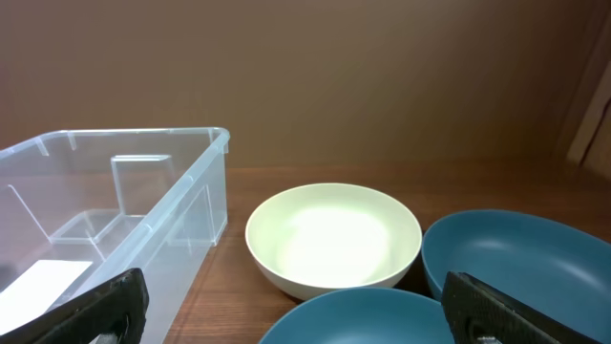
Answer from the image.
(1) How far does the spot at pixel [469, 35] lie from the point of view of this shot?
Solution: 0.54 meters.
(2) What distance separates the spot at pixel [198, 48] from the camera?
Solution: Looks like 0.54 meters.
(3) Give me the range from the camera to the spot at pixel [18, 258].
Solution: The depth is 0.37 meters.
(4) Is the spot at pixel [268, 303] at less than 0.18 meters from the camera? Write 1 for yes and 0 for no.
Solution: 0
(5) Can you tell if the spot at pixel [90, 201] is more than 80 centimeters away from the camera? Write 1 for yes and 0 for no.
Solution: 0
